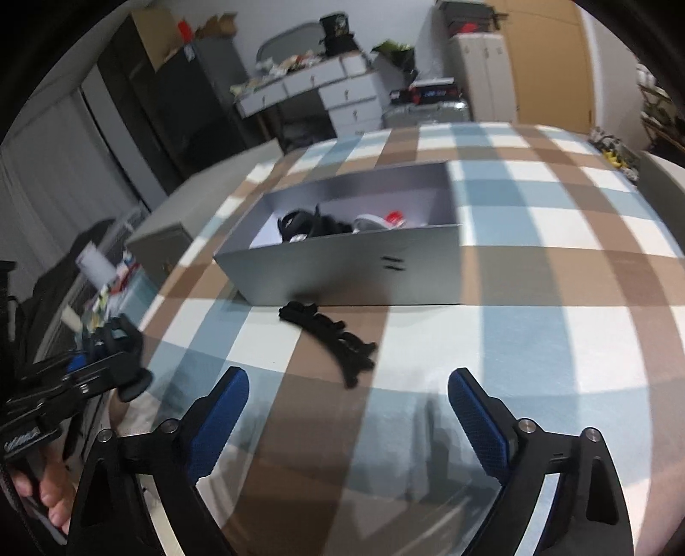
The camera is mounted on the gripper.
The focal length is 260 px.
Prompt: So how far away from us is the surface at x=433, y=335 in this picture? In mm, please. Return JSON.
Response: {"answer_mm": 161}

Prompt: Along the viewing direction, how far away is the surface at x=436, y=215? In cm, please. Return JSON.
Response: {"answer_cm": 21.8}

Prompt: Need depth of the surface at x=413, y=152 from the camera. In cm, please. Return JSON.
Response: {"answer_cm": 36.7}

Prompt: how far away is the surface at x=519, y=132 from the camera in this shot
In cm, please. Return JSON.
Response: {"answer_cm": 34.5}

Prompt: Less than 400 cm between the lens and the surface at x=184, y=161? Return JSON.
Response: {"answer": true}

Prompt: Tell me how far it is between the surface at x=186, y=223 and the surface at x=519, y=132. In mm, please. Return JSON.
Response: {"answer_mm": 634}

